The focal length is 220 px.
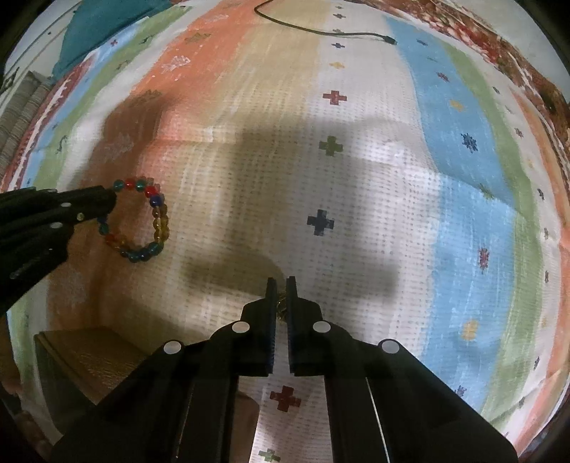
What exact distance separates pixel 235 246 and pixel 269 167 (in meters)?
0.057

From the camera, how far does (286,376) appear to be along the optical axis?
0.113 m

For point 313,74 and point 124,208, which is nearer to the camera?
point 124,208

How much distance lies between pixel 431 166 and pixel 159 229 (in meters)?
0.207

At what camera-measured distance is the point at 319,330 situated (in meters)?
0.079

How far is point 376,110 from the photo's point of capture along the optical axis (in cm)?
15.3

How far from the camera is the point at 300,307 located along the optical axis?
9.5 cm

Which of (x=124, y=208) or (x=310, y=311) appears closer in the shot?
(x=310, y=311)

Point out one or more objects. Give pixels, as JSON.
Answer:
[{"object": "small gold ring", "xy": [282, 309]}, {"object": "wooden box", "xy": [89, 360]}, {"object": "bracelet", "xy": [157, 221]}]

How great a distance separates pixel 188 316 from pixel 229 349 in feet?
0.228

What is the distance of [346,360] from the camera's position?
6.3cm

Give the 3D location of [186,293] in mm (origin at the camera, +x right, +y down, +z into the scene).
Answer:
(-62, 38, 126)

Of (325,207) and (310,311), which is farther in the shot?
(325,207)

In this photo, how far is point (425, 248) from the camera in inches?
4.93

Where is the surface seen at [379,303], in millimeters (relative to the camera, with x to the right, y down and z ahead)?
(58, 43, 120)

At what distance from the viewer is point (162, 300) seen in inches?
4.91

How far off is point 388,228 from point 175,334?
15.5 cm

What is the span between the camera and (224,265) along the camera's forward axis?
131 mm
